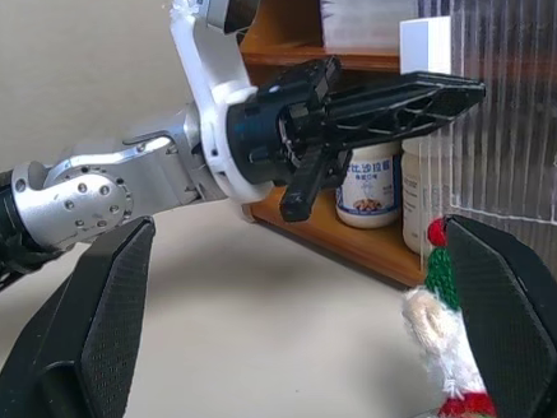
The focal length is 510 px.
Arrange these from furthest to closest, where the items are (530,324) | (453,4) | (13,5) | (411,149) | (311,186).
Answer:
1. (13,5)
2. (411,149)
3. (453,4)
4. (311,186)
5. (530,324)

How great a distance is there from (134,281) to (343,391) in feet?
0.784

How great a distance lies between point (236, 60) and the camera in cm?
25.9

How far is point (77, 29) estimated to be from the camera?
892 millimetres

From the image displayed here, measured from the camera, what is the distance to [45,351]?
68mm

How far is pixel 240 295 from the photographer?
1.329 ft

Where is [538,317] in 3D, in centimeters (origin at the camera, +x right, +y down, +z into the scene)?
(3.8, 1.6, 7.6)

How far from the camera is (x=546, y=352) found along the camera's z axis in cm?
7.1

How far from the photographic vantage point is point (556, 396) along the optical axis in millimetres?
71

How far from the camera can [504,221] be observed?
29.5 cm

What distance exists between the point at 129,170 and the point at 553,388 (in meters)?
0.240

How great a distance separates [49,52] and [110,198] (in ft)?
2.419

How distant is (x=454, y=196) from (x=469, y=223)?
0.728 feet

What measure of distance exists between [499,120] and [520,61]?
0.108ft

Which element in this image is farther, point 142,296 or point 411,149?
point 411,149

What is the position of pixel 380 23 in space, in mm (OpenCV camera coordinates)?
(70, -129, 348)

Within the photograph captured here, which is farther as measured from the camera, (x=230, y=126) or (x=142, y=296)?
(x=230, y=126)

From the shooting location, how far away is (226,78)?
25.6 centimetres

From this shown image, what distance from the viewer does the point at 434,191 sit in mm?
326

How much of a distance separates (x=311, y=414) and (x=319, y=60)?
19.8 centimetres

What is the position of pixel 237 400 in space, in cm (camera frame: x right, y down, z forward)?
(-2.5, 11.6, 30.4)

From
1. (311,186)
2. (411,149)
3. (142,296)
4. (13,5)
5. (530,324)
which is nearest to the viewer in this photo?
(530,324)

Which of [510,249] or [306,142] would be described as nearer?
[510,249]
